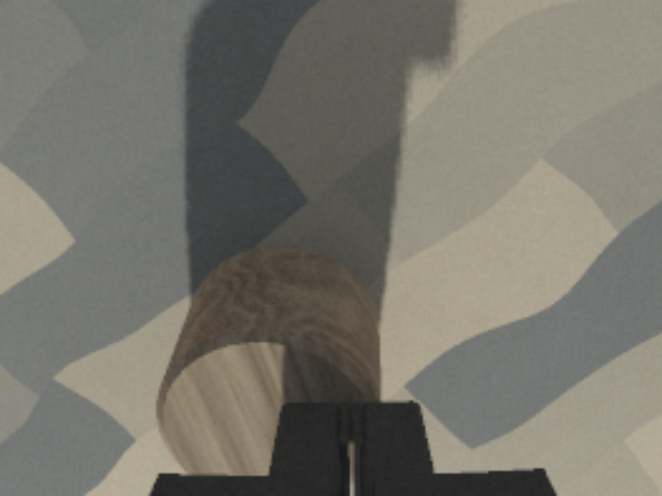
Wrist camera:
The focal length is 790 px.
From where the picture was taken, point (320, 212) is about 142 mm away.
Taking depth into account, point (320, 212) and the cylinder at (265, 356) are 34 mm apart.
Compared with point (320, 356), point (187, 154) is farther from the lens by 21 mm.
Between point (522, 215) and the cylinder at (265, 356), the nearer to the camera turns out to be the cylinder at (265, 356).
Point (187, 154) lies at a distance from point (522, 215) of about 61 mm.
